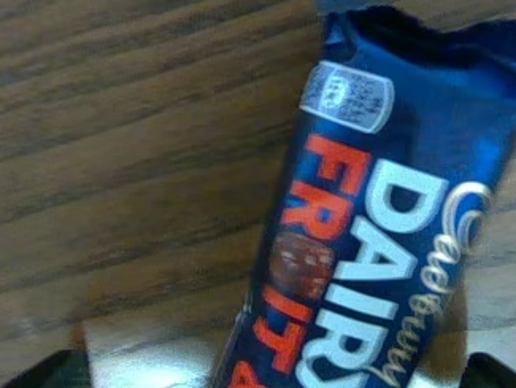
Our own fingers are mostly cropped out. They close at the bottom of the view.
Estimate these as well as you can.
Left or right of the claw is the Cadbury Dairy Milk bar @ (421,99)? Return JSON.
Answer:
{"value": "right"}
